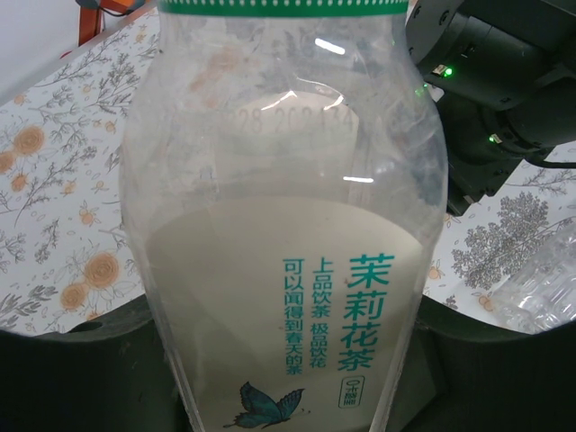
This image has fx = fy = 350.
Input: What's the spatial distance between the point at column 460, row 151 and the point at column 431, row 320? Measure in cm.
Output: Approximately 22.0 centimeters.
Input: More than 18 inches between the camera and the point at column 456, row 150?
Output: nope
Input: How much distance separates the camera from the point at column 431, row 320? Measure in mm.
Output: Estimated at 78 millimeters.
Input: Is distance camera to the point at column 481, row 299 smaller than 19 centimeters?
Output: nope
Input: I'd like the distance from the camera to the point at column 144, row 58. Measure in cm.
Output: It's about 45.6 centimeters away.
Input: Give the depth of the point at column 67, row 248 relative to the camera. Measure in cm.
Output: That's 40.1 centimeters.
